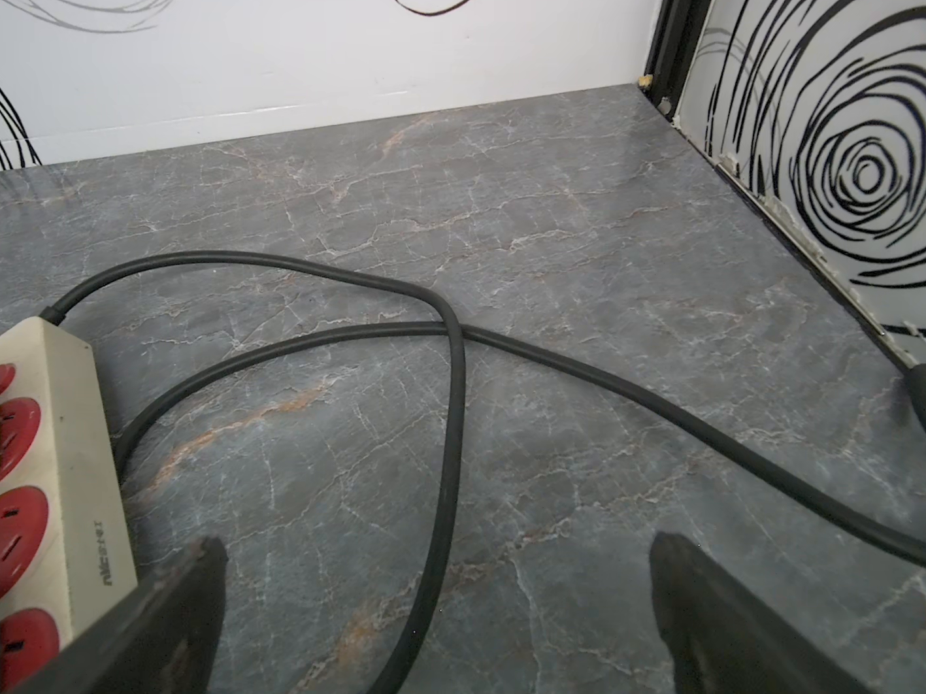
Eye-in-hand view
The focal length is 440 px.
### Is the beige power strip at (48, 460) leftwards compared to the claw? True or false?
True

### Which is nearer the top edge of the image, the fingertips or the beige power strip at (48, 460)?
The beige power strip at (48, 460) is nearer the top of the image than the fingertips.

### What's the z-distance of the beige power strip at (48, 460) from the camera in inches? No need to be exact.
Depth: 7in.

